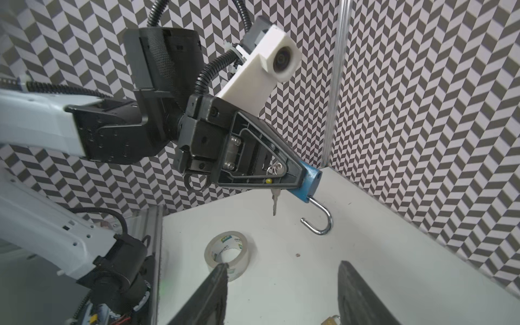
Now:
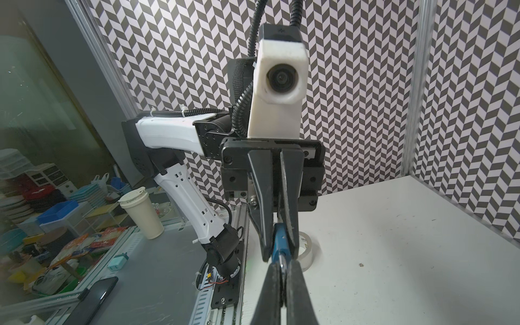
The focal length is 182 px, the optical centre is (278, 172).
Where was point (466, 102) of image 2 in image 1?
[371, 104]
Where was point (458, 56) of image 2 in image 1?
[366, 65]
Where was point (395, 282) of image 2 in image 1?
[328, 266]
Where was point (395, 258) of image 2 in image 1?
[325, 243]
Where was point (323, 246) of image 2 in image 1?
[258, 243]
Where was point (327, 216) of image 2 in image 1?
[260, 210]
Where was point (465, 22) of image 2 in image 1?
[371, 36]
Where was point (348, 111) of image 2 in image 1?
[279, 101]
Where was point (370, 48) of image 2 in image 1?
[299, 40]
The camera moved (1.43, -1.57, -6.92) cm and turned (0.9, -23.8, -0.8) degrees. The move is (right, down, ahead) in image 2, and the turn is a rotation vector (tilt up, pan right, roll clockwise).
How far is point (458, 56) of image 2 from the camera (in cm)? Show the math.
In image 1: (366, 65)
Lens distortion: small, but non-square pixels can throw off triangulation
Estimated depth ≈ 52.9 cm
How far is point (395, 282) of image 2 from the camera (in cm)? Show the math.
In image 1: (328, 266)
Lens distortion: small, but non-square pixels can throw off triangulation
Estimated depth ≈ 43.1 cm
